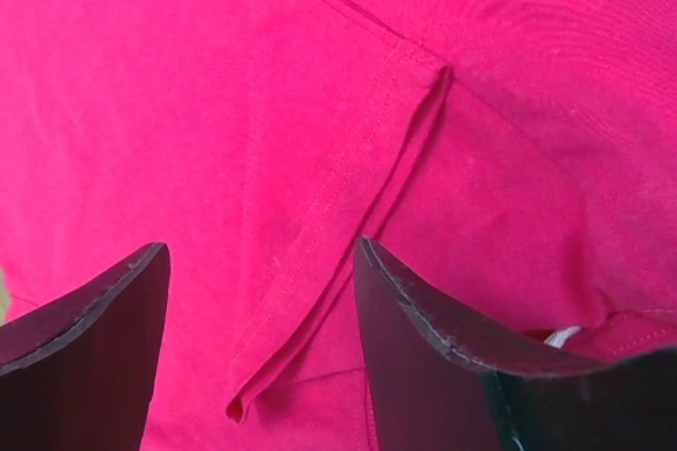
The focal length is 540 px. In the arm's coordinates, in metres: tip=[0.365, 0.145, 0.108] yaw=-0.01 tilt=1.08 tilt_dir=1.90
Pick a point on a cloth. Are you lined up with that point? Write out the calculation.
Cloth: pixel (253, 62)
Going straight down, the gripper lands at: (368, 248)
Error right in the image: about -0.051 m
Error up in the image: about 0.083 m
Image right, in the arm's axes = (cos(yaw), sin(yaw)) = (cos(-0.01), sin(-0.01)) = (1.000, -0.010)
Image up, in the arm's axes = (-sin(yaw), cos(yaw)) = (0.010, 1.000)
Move = error right * image right + error up * image up = -0.051 * (1.000, -0.010) + 0.083 * (0.010, 1.000) = (-0.050, 0.084) m
Goal = tip + move = (0.365, 0.145) + (-0.050, 0.084) = (0.315, 0.229) m
Length of the move = sqrt((-0.050)^2 + 0.084^2) = 0.098 m
Lined up (within 0.02 m)? 0.098 >= 0.02, so no
